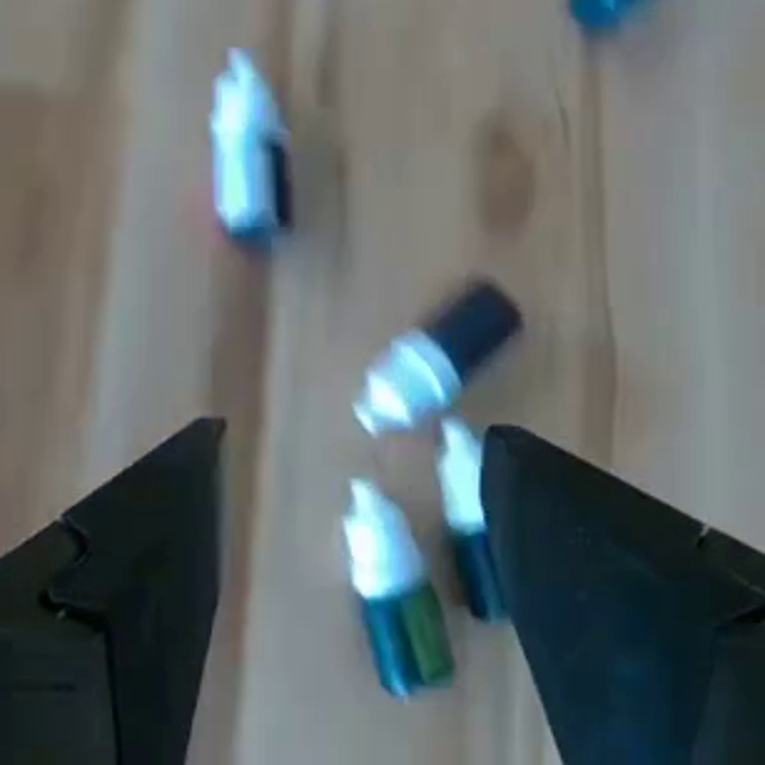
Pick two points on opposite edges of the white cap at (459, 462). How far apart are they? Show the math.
Actual span ≈ 2.9 cm
Opposite edges: (458, 419), (462, 531)
Span in the image = √((462 − 458)² + (531 − 419)²) = 112 px
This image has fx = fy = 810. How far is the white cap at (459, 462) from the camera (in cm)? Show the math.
Depth = focal length × actual span / span in the image = 810 × 2.9 / 112 = 21.0 cm
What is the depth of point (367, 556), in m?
0.197
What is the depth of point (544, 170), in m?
0.238
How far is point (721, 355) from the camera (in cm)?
23.7
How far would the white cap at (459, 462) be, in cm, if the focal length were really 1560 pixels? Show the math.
Depth = focal length × actual span / span in the image = 1560 × 2.9 / 112 = 40.4 cm
